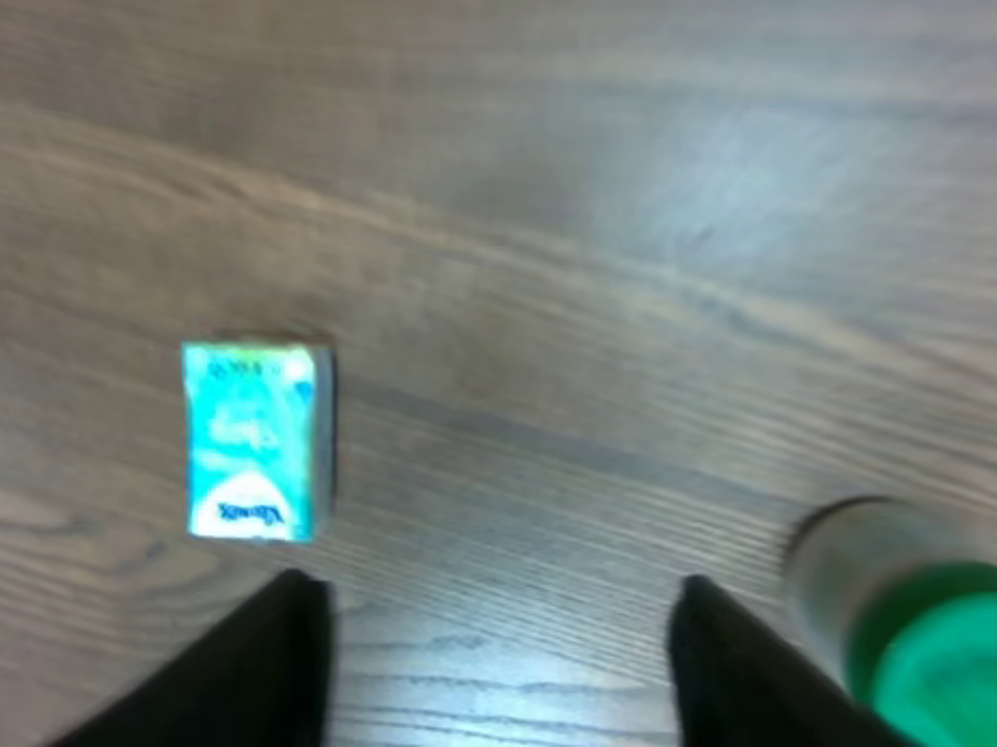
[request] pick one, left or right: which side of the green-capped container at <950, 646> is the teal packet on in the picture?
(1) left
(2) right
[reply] 1
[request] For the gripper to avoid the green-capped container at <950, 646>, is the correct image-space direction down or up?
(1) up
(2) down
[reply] 1
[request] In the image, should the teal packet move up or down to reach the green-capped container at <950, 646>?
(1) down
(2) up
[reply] 1
